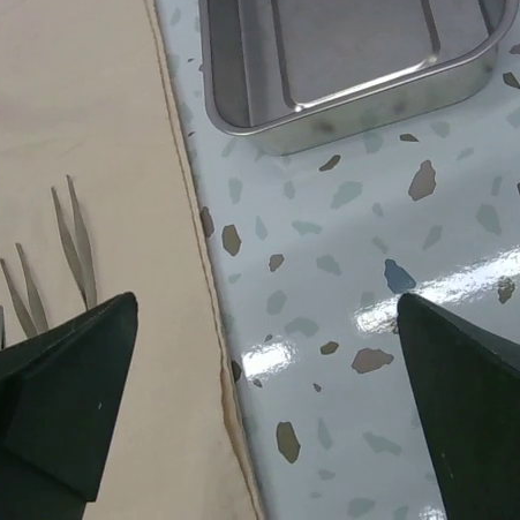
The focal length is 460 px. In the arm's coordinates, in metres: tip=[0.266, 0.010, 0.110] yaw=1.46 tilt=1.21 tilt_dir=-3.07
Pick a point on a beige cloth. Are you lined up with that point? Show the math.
Beige cloth: at (62, 40)
Spot straight below the gripper: (349, 334)
Error right in the image ≈ -0.230 m
Error up in the image ≈ 0.255 m
Image right, in the arm's axes = (cos(yaw), sin(yaw)) = (cos(1.46), sin(1.46)) = (0.111, 0.994)
Image up, in the arm's axes = (-sin(yaw), cos(yaw)) = (-0.994, 0.111)
Move = error right × image right + error up × image up = -0.230 × (0.111, 0.994) + 0.255 × (-0.994, 0.111) = (-0.279, -0.200) m
Goal = tip + move = (0.266, 0.010) + (-0.279, -0.200) = (-0.013, -0.190) m
Distance to move = √((-0.279)² + (-0.200)²) = 0.343 m
Lined up (within 0.02 m)? 0.343 ≥ 0.02, so no
